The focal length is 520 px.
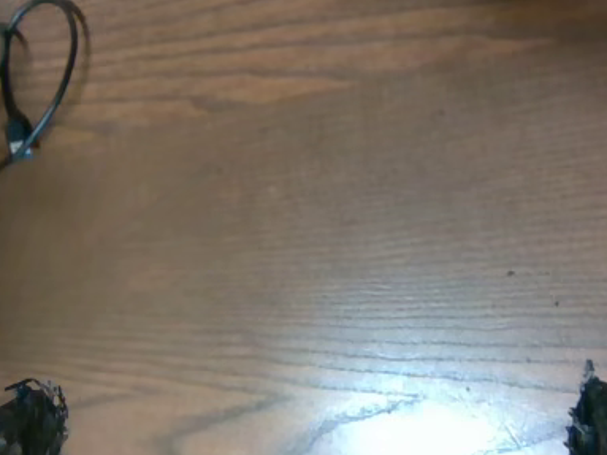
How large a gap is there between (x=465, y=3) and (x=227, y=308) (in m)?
0.220

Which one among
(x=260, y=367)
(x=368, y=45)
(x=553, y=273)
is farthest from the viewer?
(x=260, y=367)

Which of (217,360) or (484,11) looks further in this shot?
(217,360)

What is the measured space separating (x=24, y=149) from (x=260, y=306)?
0.214m

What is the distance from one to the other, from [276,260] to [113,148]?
141mm

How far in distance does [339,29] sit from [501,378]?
0.210 metres

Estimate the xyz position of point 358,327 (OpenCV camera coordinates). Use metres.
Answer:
(0.032, 0.058, 0.295)

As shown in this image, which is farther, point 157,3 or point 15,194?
point 15,194

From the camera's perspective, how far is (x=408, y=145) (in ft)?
0.924

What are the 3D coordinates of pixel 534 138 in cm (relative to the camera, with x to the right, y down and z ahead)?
(11.6, -4.4, 25.9)

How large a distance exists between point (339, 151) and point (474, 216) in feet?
0.271

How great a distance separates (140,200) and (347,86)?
0.157m

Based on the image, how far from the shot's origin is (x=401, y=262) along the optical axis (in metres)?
0.285

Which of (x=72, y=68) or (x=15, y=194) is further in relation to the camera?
(x=15, y=194)

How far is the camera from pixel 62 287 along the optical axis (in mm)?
374

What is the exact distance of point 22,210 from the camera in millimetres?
385

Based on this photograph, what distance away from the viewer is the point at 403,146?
0.928ft

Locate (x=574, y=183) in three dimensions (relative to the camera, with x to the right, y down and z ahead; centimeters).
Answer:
(13.4, -2.2, 25.3)

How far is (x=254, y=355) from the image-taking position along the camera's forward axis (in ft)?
1.047

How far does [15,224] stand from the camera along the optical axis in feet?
1.274

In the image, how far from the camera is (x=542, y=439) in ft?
0.855

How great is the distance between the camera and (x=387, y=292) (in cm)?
28.8

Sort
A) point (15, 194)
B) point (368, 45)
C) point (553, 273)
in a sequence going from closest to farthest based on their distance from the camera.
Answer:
point (553, 273) < point (368, 45) < point (15, 194)
